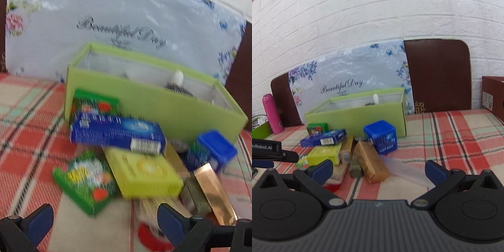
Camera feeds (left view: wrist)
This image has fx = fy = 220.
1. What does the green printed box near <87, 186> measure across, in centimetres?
The green printed box near <87, 186> is approximately 5.5cm in width.
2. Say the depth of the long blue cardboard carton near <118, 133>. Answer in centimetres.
The z-distance from the camera to the long blue cardboard carton near <118, 133> is 24.3cm.
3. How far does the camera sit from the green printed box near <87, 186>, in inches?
The z-distance from the camera to the green printed box near <87, 186> is 8.8in.
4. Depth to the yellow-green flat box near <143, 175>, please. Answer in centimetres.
The yellow-green flat box near <143, 175> lies at roughly 21.3cm from the camera.
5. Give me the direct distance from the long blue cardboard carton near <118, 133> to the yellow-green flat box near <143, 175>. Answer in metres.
A string stretched from the long blue cardboard carton near <118, 133> to the yellow-green flat box near <143, 175> would measure 0.059m.
